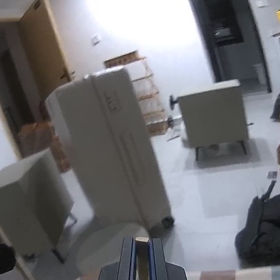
[request] Estimate how far the surface at (15, 47) lies from the surface at (152, 120) in the physical scene. Report lengths in meters. Return JSON.
[reply] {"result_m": 2.34}
[request] Find the distance between the surface at (256, 129) and the camera. Report lengths in meters. Return JSON.
[reply] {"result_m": 1.90}
[request] How far from the surface at (248, 70) is the surface at (187, 103) in meters? Return JSON.
[reply] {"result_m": 2.57}
[request] Need the closer of the surface at (152, 120) and the surface at (248, 70) to the camera. Return JSON.
[reply] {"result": "surface at (152, 120)"}
